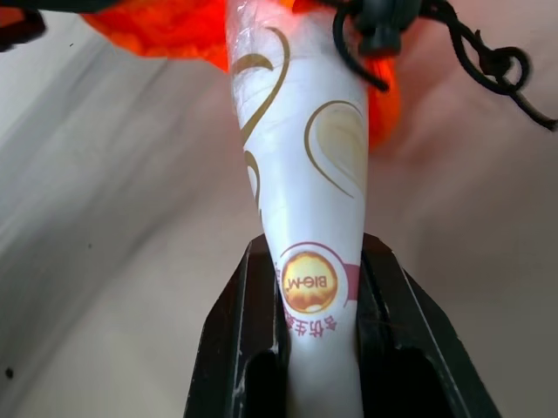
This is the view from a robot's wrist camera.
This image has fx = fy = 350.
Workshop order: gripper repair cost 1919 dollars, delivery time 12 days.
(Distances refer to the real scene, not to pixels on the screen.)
How far is pixel (356, 266) located from pixel (287, 347)? Round it. Don't use digits.
two centimetres
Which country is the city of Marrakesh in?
Marrakesh is in Morocco.
how about pixel (381, 277), is it farther than 8.8 centimetres from the camera
(Y/N)
N
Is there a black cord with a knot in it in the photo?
Yes, a knotted black cord is at the top right.
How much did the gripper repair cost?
The gripper repair cost 1919 dollars.
Which has the larger distance to the camera, pixel (195, 209) or the tube located at (300, 158)?
pixel (195, 209)
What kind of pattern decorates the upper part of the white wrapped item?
Gold swirls and teardrop shapes
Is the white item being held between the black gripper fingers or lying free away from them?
It is between the black gripper fingers.
Quick check: how far is pixel (173, 154) from the tube located at (300, 158)? Round it. Don't use digits.
thirteen centimetres
